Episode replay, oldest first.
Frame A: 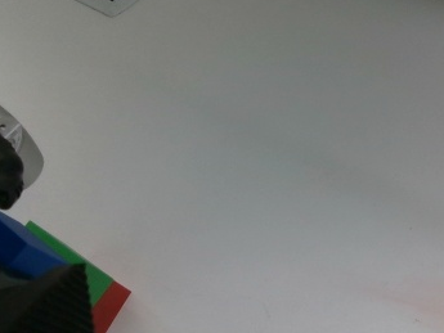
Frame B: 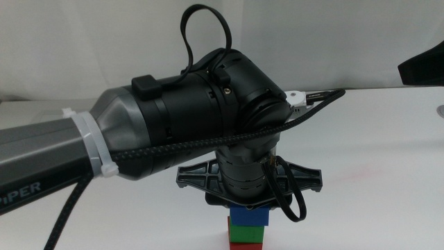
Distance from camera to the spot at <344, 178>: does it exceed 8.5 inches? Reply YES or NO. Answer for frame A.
YES
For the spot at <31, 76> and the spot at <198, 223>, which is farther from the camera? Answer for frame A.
the spot at <31, 76>
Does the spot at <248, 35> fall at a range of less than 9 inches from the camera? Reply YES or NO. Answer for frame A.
NO
